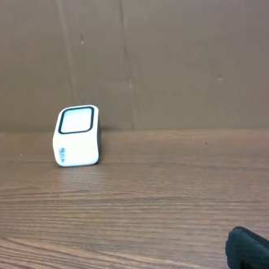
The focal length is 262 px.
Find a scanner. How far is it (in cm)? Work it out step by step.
Pixel: (77, 137)
Edge pixels: (53, 136), (99, 136)
Apparent size = 99 - 53 = 46 px
Physical size ≈ 9.3 cm
Distance = focal length × physical size / apparent size = 262 × 9.3 / 46 = 53.0 cm
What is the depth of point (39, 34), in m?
0.623
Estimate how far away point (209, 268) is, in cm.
28.0
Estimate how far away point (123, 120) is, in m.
0.655
